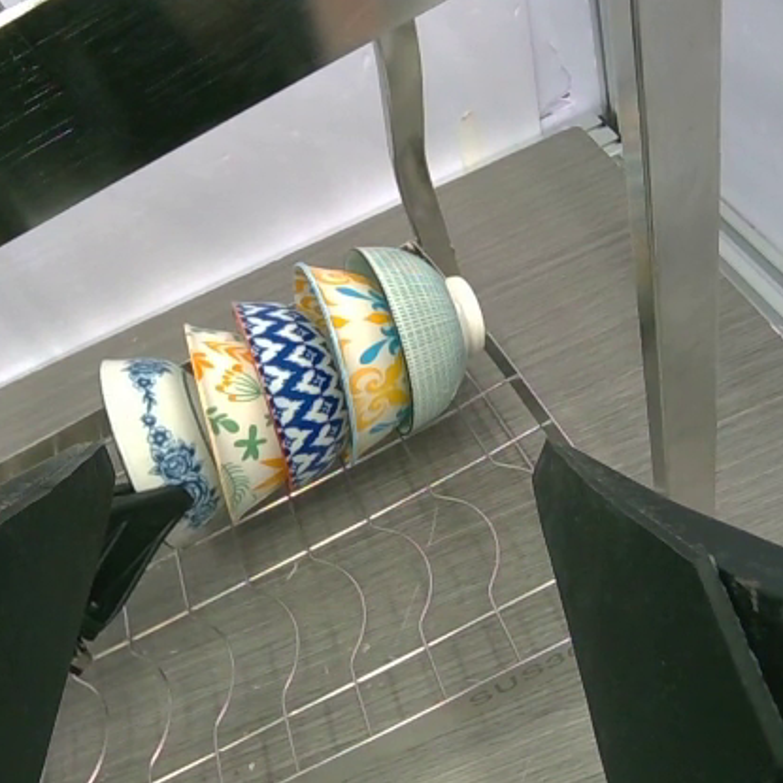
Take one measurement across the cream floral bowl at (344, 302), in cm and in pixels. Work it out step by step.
Actual size ≈ 9.4 cm
Edges: (330, 271), (388, 434)
Size in the image = sqrt((388 - 330)^2 + (434 - 271)^2) = 173 px
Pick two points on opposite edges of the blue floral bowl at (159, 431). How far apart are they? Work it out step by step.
Actual size ≈ 10.7 cm
Edges: (138, 359), (190, 540)
Size in the image = sqrt((190 - 138)^2 + (540 - 359)^2) = 188 px
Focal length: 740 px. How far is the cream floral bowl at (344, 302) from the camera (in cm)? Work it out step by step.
Depth = focal length * actual size / size in the image = 740 * 9.4 / 173 = 40.2 cm
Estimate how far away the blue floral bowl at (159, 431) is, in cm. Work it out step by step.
Depth = focal length * actual size / size in the image = 740 * 10.7 / 188 = 42.1 cm
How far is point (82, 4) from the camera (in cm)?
11.1
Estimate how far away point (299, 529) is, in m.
0.478
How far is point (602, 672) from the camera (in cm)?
11.5
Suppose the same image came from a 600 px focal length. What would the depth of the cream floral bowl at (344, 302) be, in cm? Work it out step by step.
Depth = focal length * actual size / size in the image = 600 * 9.4 / 173 = 32.6 cm
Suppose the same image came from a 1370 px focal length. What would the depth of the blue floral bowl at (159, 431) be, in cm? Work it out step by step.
Depth = focal length * actual size / size in the image = 1370 * 10.7 / 188 = 78.0 cm
